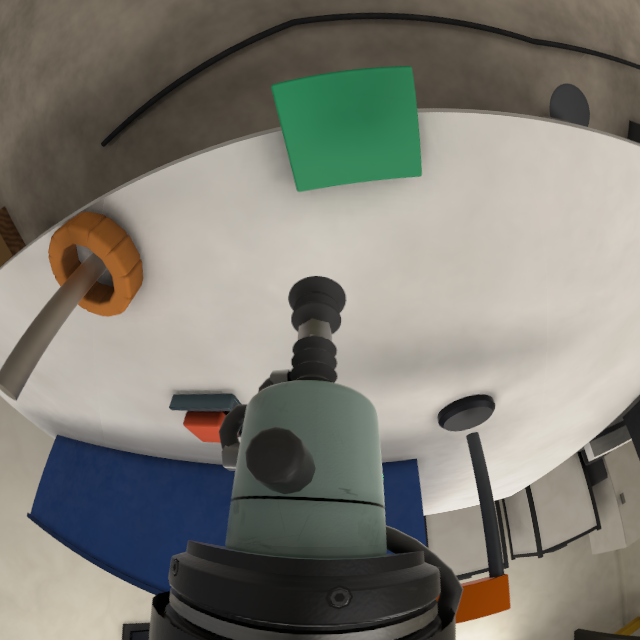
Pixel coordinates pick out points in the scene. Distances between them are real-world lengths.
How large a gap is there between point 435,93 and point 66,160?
1.47 meters

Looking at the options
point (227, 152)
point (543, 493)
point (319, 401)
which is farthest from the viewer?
point (543, 493)

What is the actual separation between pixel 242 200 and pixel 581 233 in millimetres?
347

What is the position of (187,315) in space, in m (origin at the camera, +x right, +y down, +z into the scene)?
(-0.154, -0.005, 0.312)

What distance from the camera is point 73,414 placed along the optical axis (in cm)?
60.6

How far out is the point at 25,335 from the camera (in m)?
0.15

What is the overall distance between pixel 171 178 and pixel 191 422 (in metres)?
0.37

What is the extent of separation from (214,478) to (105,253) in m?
0.69

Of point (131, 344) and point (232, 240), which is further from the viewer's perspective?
point (131, 344)

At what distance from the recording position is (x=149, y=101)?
66.0 centimetres

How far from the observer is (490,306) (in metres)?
0.29

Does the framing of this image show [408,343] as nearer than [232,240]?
No

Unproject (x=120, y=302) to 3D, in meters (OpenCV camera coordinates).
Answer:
(-0.210, -0.018, 0.254)

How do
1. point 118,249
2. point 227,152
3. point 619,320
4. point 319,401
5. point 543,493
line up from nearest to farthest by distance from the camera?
point 319,401
point 227,152
point 118,249
point 619,320
point 543,493

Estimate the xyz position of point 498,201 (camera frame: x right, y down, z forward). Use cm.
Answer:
(15.7, -10.4, 20.7)

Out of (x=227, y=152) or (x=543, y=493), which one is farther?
(x=543, y=493)

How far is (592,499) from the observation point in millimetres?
1948

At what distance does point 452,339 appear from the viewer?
1.082 ft

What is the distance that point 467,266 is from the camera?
25.7cm

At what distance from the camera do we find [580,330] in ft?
1.03

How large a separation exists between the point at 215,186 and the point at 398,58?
869 mm

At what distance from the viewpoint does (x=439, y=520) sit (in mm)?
2645

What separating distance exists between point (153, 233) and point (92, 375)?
0.39 meters
